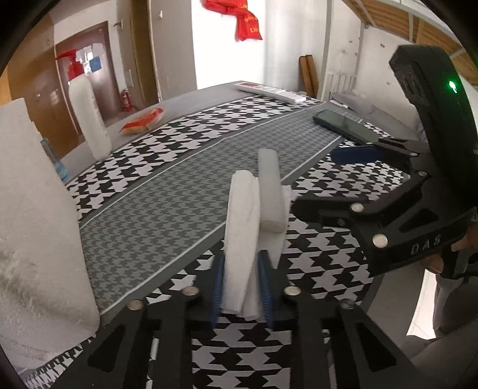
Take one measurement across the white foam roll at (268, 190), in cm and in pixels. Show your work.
Physical size: about 1.9 cm
Endpoints: (259, 191), (282, 190)
Apparent size = sqrt((282 - 259)^2 + (191 - 190)^2) = 23 px
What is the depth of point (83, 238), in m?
0.137
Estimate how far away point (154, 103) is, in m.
2.117
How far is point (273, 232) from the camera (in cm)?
13.0
